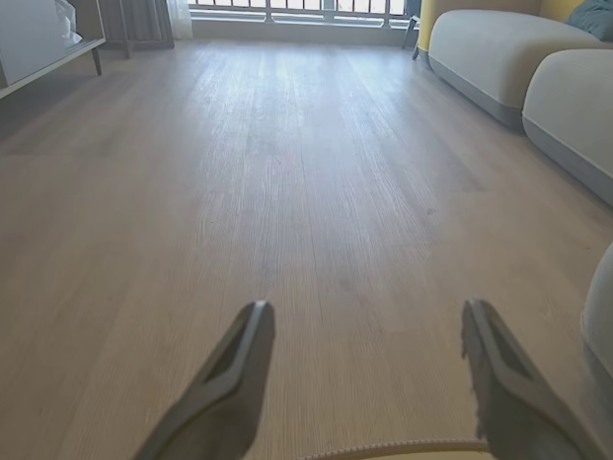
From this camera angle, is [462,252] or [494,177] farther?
[494,177]

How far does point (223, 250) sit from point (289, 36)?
9.141 ft

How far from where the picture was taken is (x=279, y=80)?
8.238ft

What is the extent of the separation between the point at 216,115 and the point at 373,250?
1138 mm

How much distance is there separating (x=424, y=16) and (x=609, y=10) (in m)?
1.215

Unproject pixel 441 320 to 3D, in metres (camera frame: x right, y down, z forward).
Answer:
(0.246, 0.167, 0.862)

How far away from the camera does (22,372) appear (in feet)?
2.657

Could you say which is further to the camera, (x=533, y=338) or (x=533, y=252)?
(x=533, y=252)

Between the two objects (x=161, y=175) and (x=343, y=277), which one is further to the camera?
(x=161, y=175)

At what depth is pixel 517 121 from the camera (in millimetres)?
1792

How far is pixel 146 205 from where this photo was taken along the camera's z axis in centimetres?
130.3

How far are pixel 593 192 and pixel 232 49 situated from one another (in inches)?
96.34

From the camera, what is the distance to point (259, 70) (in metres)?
2.697

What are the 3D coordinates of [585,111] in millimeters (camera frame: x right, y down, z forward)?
(788, -342, 1293)

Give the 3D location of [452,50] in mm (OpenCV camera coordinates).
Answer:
(706, -874, 2329)

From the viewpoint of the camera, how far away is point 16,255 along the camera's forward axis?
1.112 meters

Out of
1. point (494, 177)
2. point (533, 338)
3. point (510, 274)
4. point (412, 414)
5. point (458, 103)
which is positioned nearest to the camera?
point (412, 414)

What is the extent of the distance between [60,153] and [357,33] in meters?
2.465

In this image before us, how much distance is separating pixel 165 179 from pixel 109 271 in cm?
46.5

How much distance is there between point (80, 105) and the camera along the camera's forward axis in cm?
210.2

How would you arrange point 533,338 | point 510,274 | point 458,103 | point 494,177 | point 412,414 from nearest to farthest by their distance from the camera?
point 412,414 → point 533,338 → point 510,274 → point 494,177 → point 458,103

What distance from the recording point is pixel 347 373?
760mm

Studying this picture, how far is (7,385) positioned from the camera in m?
0.790
